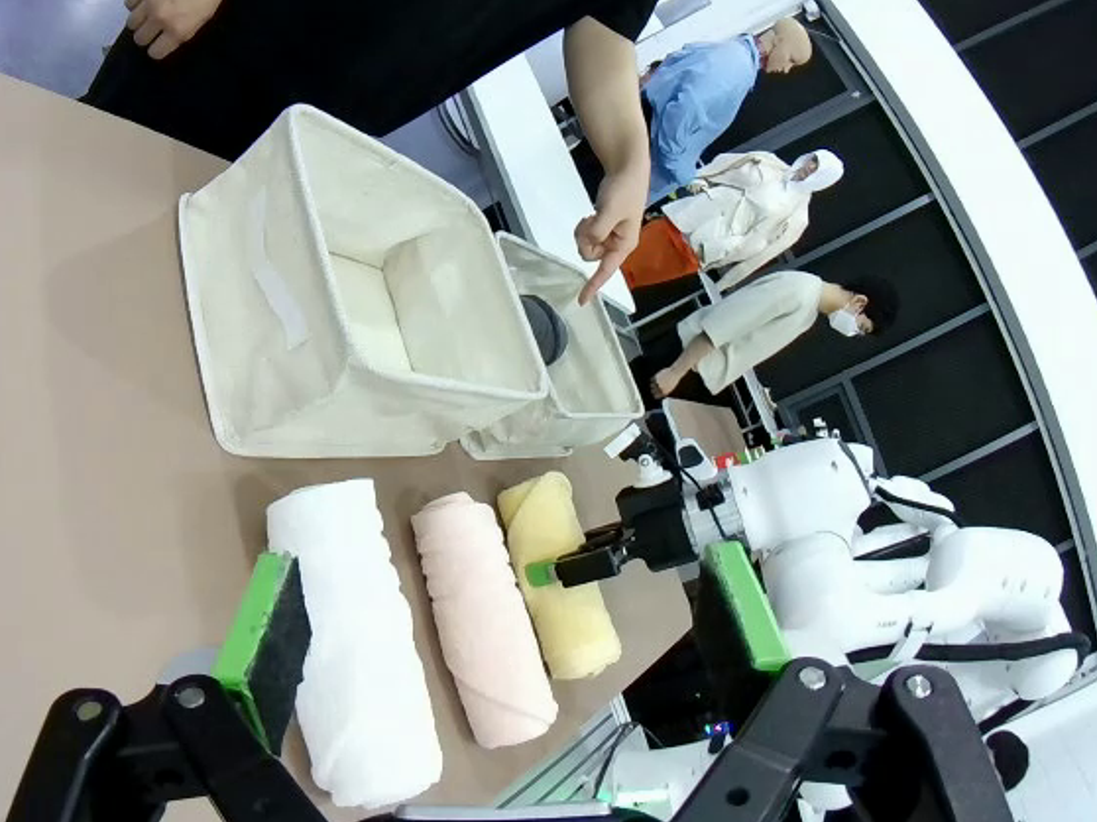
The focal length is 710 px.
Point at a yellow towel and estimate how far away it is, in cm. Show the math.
Position in the image: (575, 628)
Edges: (528, 483), (587, 675)
Size in pixels = √((587 - 528)² + (675 - 483)²) = 201 px
Real size ≈ 20.7 cm
Depth = focal length × real size / size in pixels = 710 × 20.7 / 201 = 73.1 cm
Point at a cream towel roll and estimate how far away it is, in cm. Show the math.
Position in the image: (490, 651)
Edges: (439, 634), (523, 606)
Size in pixels = √((523 - 439)² + (634 - 606)²) = 89 px
Real size ≈ 7.2 cm
Depth = focal length × real size / size in pixels = 710 × 7.2 / 89 = 57.4 cm
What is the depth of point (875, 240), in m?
3.503
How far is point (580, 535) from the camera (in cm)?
72.8
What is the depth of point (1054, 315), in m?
2.840
